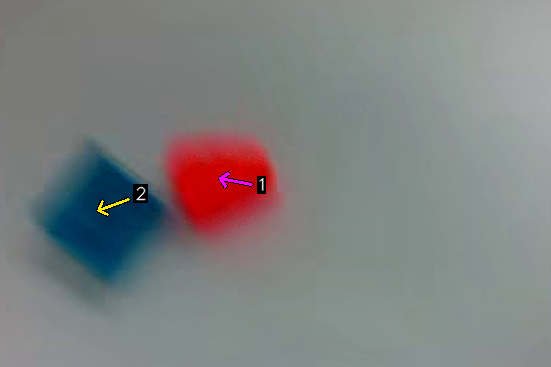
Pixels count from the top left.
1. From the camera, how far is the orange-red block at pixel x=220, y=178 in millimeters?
253
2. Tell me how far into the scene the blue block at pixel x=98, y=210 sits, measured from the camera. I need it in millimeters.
253
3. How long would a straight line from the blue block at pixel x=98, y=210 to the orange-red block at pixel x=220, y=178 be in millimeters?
43
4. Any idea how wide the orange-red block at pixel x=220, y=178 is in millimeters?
37
